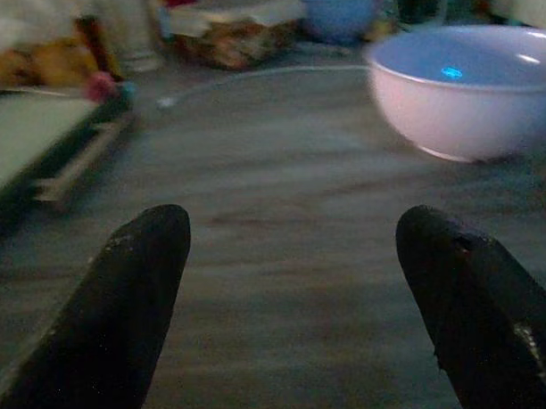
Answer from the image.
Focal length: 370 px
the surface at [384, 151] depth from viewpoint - 0.25 metres
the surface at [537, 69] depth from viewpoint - 0.25 metres
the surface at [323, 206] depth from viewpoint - 0.21 metres
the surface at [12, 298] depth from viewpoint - 0.17 metres
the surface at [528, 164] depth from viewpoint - 0.23 metres
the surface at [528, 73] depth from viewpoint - 0.25 metres
